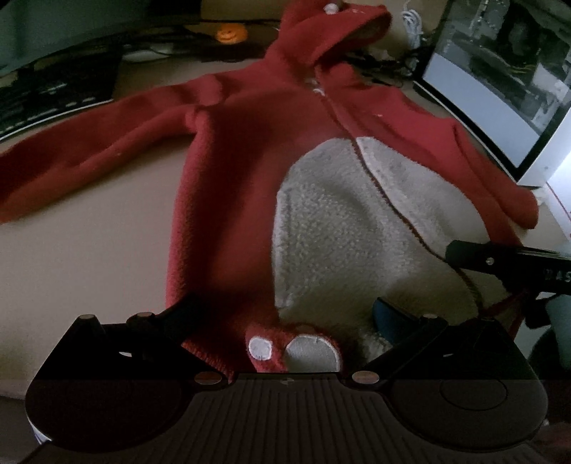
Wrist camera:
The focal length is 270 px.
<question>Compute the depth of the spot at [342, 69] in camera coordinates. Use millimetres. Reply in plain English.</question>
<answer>I'd estimate 349 millimeters.</answer>
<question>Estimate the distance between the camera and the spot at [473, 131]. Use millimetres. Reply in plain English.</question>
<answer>Approximately 406 millimeters.</answer>
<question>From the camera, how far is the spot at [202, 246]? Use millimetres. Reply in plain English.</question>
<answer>About 158 millimeters from the camera.</answer>
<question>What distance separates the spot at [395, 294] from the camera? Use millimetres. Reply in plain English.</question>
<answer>Around 160 millimeters.</answer>
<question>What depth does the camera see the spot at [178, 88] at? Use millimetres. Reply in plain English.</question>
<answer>The depth is 265 millimeters.</answer>
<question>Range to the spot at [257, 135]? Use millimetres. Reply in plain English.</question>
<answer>About 235 millimeters.</answer>
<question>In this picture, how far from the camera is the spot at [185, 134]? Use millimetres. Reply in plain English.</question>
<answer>That's 244 millimeters.</answer>
